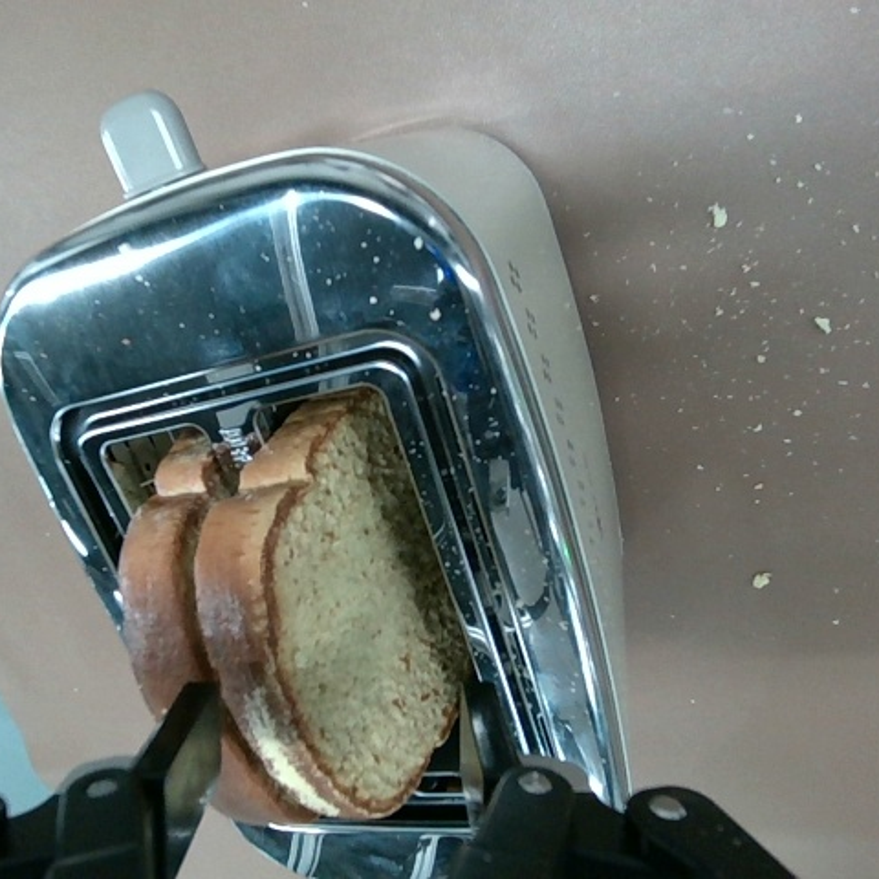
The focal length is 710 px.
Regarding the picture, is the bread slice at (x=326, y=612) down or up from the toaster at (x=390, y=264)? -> Down.
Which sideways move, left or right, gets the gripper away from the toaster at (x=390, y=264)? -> Left.
